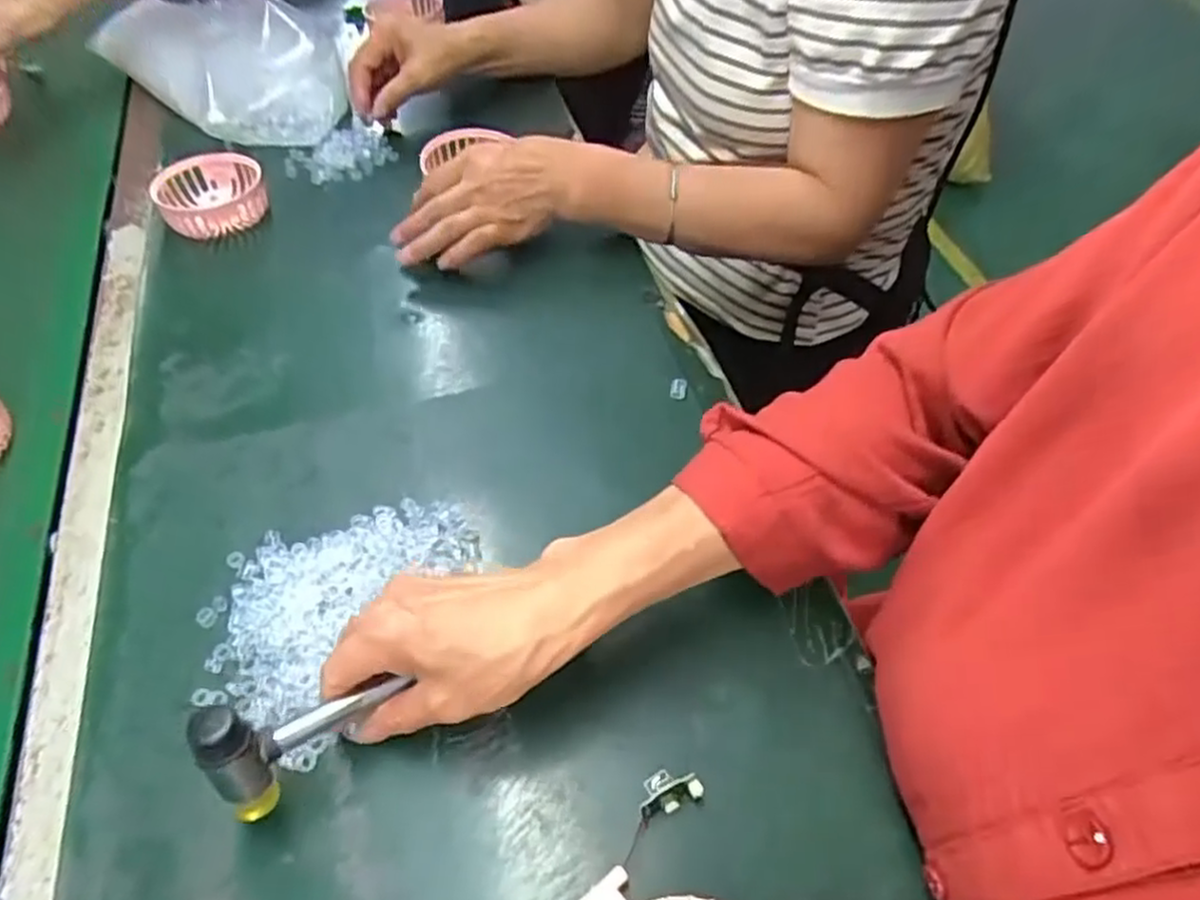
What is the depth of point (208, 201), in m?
0.617
